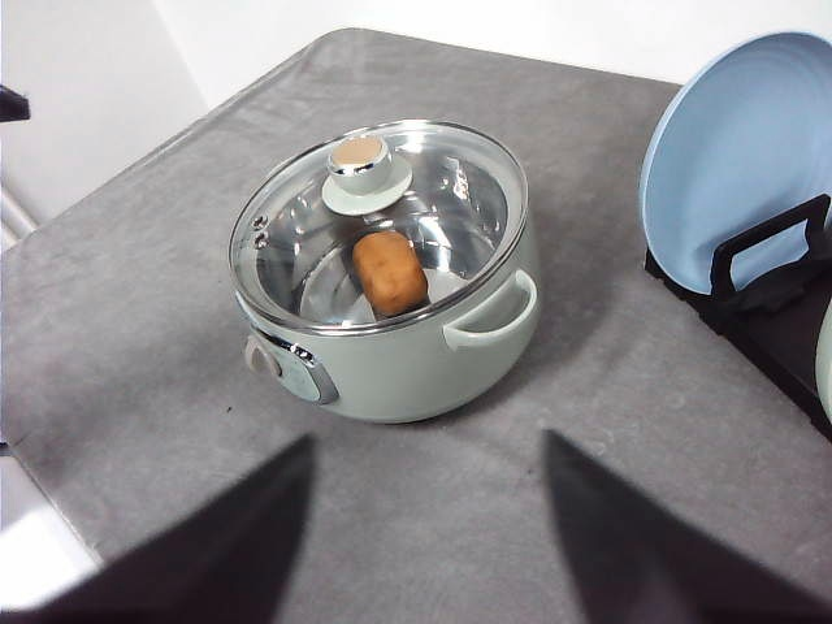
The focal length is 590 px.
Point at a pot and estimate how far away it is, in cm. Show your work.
Position in the image: (416, 358)
Endpoints: (234, 297), (537, 251)
Size in pixels = √((537 − 234)² + (297 − 251)²) = 306 px
True size ≈ 23.1 cm
Depth = focal length × true size ÷ size in pixels = 590 × 23.1 ÷ 306 = 44.5 cm
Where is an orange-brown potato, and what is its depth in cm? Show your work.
Position in the image: (390, 271)
Endpoints: (360, 283), (419, 262)
Size in pixels = √((419 − 360)² + (283 − 262)²) = 63 px
True size ≈ 5.2 cm
Depth = focal length × true size ÷ size in pixels = 590 × 5.2 ÷ 63 = 48.7 cm
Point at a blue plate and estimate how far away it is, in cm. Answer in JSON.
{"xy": [741, 156], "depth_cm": 46.9}
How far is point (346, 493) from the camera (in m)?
0.461
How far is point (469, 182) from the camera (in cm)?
51.3
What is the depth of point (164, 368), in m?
0.592
